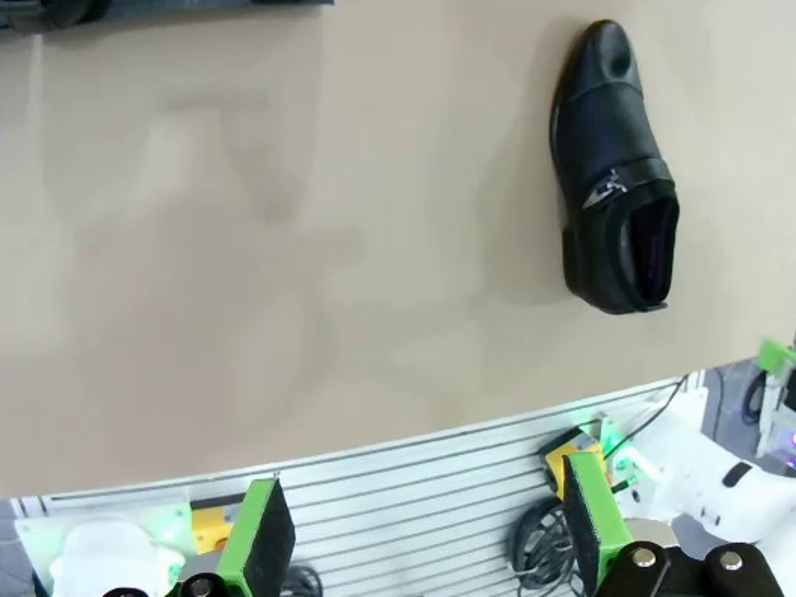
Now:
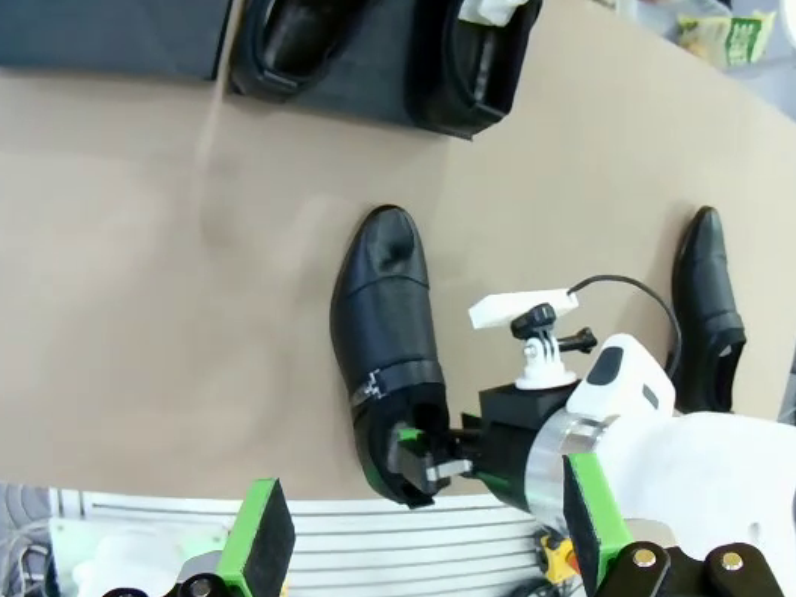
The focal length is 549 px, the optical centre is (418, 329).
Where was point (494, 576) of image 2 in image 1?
[502, 502]
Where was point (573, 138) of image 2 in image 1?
out of view
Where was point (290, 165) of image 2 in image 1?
[131, 91]
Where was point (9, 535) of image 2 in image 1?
hidden
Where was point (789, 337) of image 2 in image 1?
out of view
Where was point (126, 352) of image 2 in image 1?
[8, 346]
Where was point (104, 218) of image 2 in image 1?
out of view
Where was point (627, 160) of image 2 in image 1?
[572, 2]
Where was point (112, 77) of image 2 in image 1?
out of view
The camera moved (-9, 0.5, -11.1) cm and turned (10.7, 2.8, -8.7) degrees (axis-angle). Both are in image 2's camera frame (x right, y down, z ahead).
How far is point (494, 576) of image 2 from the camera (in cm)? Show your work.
Match in image 1: (502, 502)
Lens distortion: too large to triangulate
Depth by eye ≈ 83.3 cm
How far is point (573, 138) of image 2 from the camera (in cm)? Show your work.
Match in image 1: out of view, so can't triangulate
Depth by eye ≈ 57.2 cm
